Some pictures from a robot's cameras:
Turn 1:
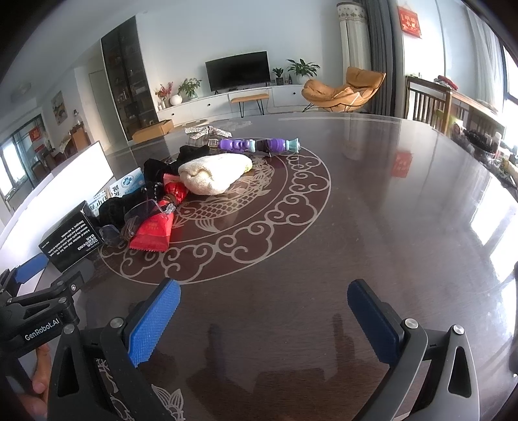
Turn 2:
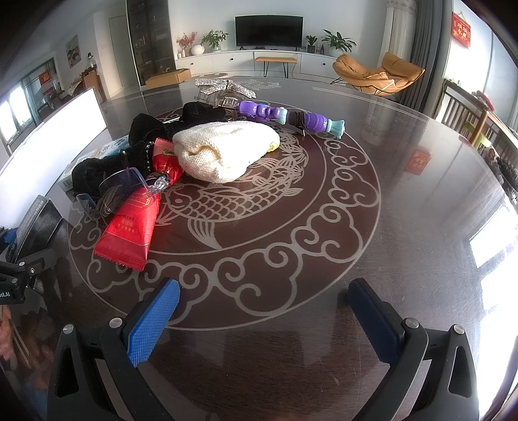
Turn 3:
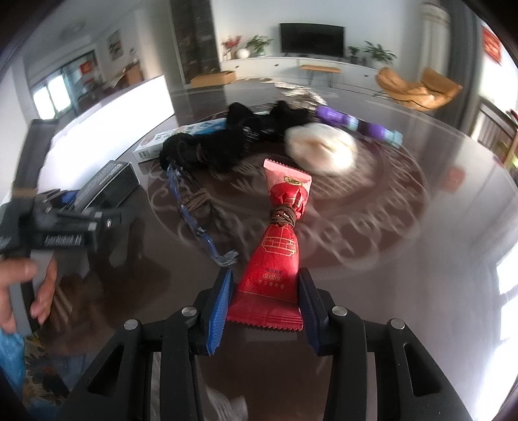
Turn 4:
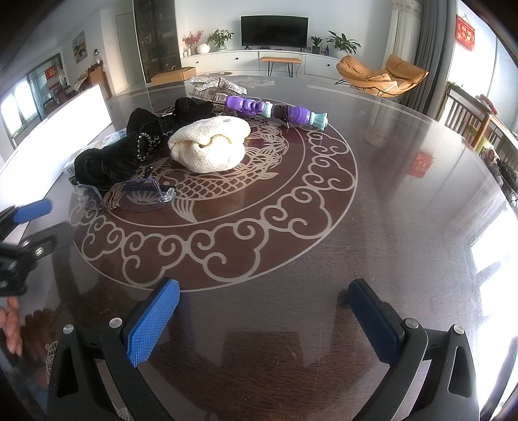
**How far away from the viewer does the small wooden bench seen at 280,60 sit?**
It's 181.3 cm away.

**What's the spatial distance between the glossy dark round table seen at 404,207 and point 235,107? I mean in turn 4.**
Somewhere around 21.2 cm.

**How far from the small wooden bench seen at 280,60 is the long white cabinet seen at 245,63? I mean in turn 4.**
I get 53.7 cm.

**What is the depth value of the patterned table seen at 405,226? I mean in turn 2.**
Close to 14.0 cm.

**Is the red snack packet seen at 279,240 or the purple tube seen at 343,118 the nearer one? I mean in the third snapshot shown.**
Should be the red snack packet.

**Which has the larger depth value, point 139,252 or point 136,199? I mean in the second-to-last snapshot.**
Point 136,199 is more distant.

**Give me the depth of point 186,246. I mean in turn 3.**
It's roughly 14.6 cm from the lens.

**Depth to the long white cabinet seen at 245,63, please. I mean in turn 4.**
204.7 cm from the camera.

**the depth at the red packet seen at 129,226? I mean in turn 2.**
The depth is 11.9 cm.

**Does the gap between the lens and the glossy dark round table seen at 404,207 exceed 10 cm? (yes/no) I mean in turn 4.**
Yes.

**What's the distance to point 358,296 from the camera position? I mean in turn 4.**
Somewhere near 9.4 cm.

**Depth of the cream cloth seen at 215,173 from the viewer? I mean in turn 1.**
It's roughly 20.8 cm from the lens.

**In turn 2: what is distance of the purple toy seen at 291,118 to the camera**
The camera is 20.3 cm from the purple toy seen at 291,118.

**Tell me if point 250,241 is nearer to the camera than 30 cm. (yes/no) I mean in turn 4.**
Yes.

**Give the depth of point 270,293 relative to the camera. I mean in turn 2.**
Roughly 11.3 cm.

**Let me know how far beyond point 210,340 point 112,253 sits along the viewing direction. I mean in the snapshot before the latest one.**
Around 8.4 cm, I think.

